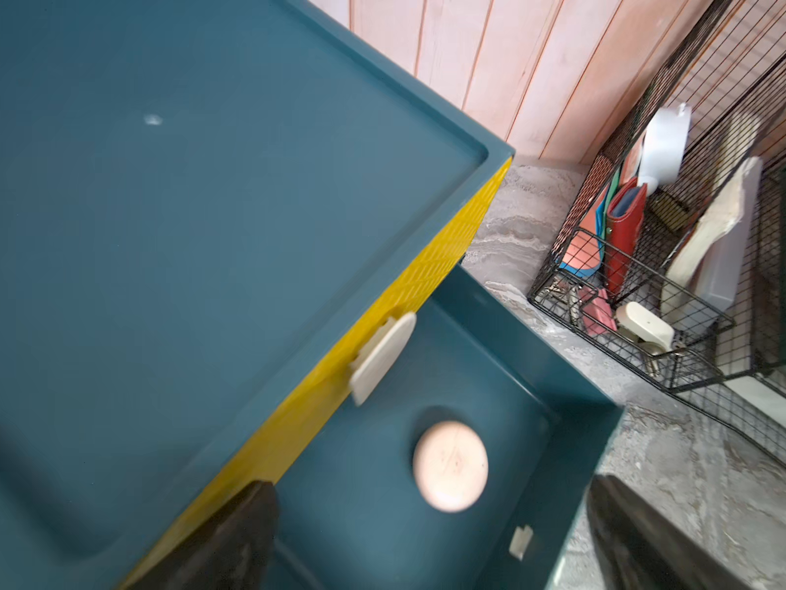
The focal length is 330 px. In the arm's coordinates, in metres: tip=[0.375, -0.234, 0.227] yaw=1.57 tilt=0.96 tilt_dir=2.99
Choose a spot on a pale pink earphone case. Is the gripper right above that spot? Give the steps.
Pale pink earphone case: at (449, 465)
Where the gripper would land: (387, 487)
Gap right in the image ~ 0.035 m
Gap up in the image ~ 0.010 m
Image right, in the arm's axes = (cos(yaw), sin(yaw)) = (cos(1.57), sin(1.57)) = (0.001, 1.000)
Image up, in the arm's axes = (-sin(yaw), cos(yaw)) = (-1.000, 0.001)
Move = gap right * image right + gap up * image up = 0.035 * (0.001, 1.000) + 0.010 * (-1.000, 0.001) = (-0.010, 0.035) m
New position = tip + move = (0.375, -0.234) + (-0.010, 0.035) = (0.365, -0.199) m
Distance to move = sqrt((-0.010)**2 + 0.035**2) = 0.036 m
Lined up (within 0.02 m)? 0.036 >= 0.02, so no
